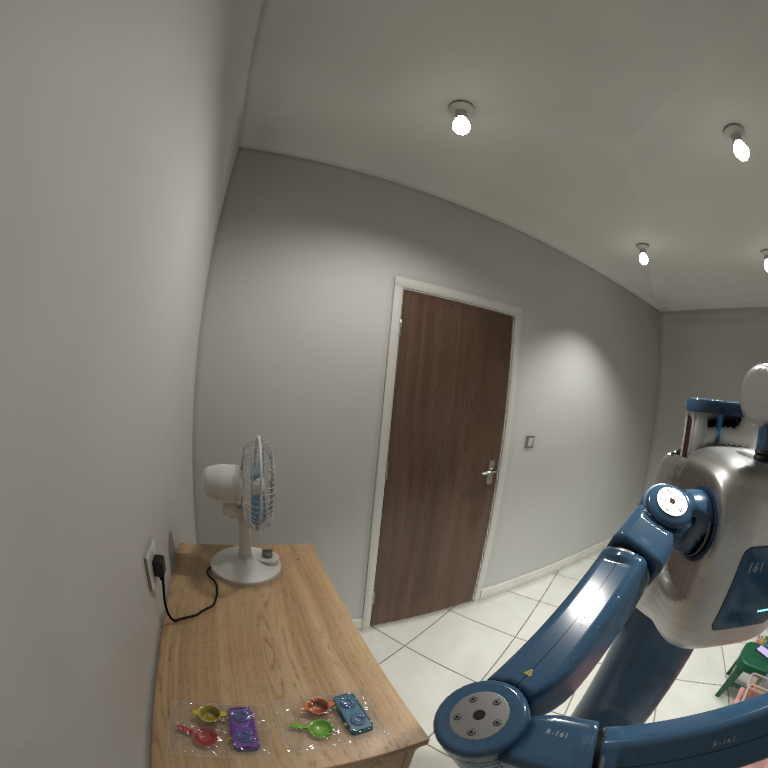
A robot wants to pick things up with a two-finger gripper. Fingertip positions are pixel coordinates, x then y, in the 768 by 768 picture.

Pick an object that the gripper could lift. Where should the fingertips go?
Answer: [[331, 721], [367, 708]]

